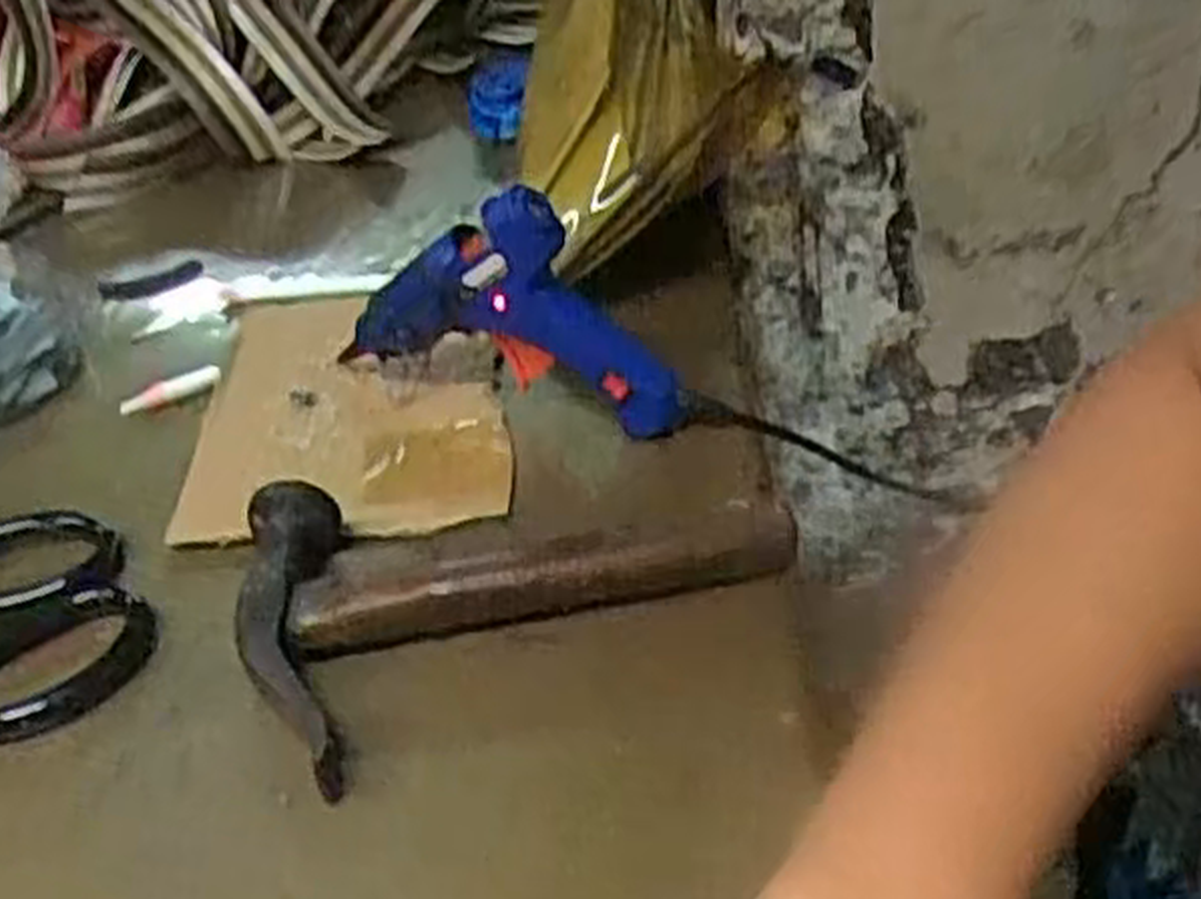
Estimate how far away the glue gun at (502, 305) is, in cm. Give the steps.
Edge pixels: (357, 318), (685, 406)
Real span ≈ 13.1 cm
Apparent span = √((685 − 357)² + (406 − 318)²) = 340 px
Focal length ≈ 1310 px
Distance = focal length × real span / apparent span = 1310 × 13.1 / 340 = 50.5 cm
